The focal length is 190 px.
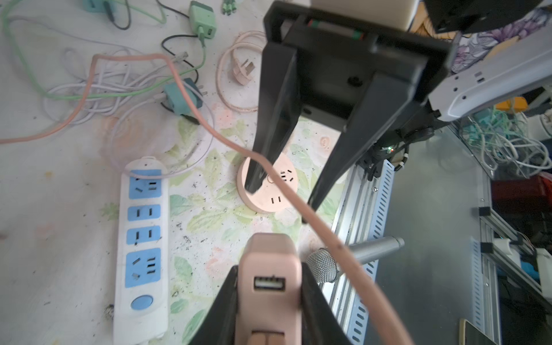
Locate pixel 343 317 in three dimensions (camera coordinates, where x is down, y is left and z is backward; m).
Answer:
(0.245, -0.129, -0.335)

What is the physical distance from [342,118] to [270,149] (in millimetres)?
58

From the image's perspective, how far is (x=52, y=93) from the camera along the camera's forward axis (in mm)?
250

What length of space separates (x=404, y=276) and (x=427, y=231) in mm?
145

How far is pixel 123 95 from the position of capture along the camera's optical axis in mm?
276

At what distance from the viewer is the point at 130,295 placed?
8.25 inches

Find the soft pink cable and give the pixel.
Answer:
(298, 202)

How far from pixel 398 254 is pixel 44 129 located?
2.090 feet

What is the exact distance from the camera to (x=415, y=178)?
0.527m

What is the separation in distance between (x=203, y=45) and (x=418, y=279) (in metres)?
0.633

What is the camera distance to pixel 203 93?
0.336 metres

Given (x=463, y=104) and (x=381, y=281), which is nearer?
(x=463, y=104)

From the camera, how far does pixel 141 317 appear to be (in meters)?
0.209

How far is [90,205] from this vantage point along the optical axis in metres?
0.238

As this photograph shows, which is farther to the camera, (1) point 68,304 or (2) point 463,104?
(2) point 463,104

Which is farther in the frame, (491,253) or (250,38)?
(491,253)

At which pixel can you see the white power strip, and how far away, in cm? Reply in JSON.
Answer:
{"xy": [143, 227], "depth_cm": 23.0}

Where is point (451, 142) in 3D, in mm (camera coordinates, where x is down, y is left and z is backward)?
(-74, -624, -663)

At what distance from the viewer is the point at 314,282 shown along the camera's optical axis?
80 mm

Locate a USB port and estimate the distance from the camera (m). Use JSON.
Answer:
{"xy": [269, 284], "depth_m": 0.076}
